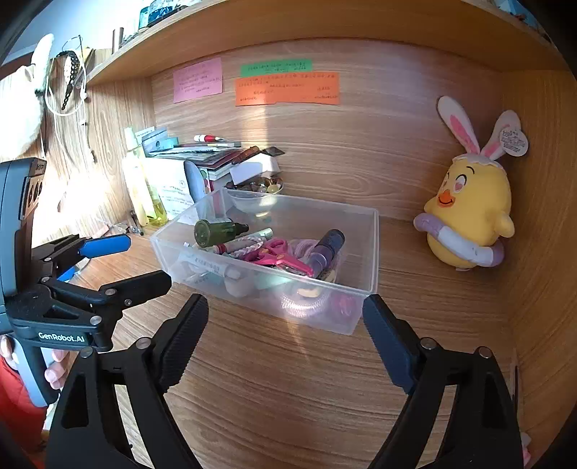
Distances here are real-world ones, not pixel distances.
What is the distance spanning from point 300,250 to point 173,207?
28.9 cm

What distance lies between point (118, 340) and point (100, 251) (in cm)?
11.9

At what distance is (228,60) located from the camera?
1.104 feet

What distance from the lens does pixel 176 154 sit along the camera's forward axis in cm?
37.9

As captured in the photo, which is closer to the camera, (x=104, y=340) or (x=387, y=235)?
(x=104, y=340)

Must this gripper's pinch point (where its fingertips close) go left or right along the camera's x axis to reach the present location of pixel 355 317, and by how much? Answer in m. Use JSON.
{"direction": "right", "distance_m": 0.066}

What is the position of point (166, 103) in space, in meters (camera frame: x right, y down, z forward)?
(-0.299, -0.345, 0.429)

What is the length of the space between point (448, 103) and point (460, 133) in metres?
0.054

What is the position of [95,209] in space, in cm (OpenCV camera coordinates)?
(-42.6, -6.9, 36.5)

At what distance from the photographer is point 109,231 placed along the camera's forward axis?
1.326ft

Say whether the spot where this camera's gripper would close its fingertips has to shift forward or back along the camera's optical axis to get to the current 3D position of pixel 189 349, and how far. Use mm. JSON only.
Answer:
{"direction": "back", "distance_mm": 51}

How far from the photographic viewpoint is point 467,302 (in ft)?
0.730

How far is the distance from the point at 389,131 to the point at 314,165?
0.524 feet

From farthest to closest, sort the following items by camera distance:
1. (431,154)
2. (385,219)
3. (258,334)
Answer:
(385,219) → (431,154) → (258,334)

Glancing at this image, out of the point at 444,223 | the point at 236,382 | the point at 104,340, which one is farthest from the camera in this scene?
the point at 444,223

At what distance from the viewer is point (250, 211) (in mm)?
375

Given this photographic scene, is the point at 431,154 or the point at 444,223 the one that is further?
the point at 431,154

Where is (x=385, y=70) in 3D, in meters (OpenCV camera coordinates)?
(0.172, -0.289, 0.267)

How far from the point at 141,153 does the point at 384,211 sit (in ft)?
1.585

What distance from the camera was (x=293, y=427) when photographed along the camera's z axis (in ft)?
0.449

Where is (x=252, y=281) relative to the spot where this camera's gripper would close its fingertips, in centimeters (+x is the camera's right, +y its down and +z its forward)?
(-3.2, 0.4, 8.5)

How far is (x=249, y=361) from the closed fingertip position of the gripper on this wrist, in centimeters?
11.1

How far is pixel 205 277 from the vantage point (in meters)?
0.245

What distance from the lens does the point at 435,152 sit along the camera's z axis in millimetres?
310

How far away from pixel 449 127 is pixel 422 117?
5.2cm

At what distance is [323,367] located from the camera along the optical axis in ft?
0.609
